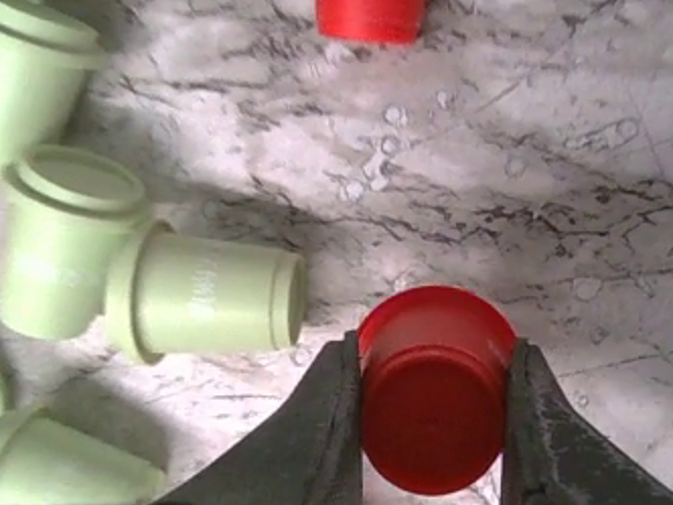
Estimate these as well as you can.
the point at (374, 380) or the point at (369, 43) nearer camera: The point at (374, 380)
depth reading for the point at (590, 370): 0.192 metres
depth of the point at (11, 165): 0.218 metres
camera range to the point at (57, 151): 0.214 metres
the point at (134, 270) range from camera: 0.192 metres
